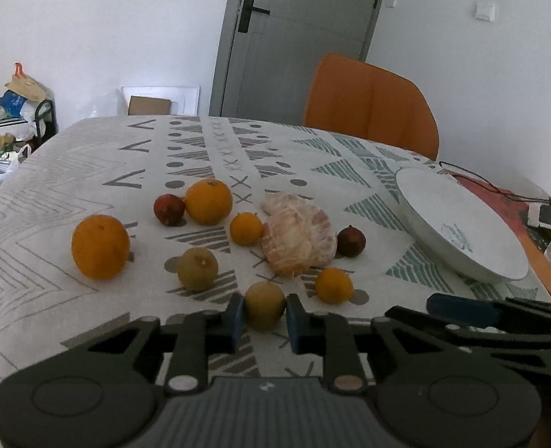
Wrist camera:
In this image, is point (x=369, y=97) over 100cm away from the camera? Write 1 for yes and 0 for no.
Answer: 0
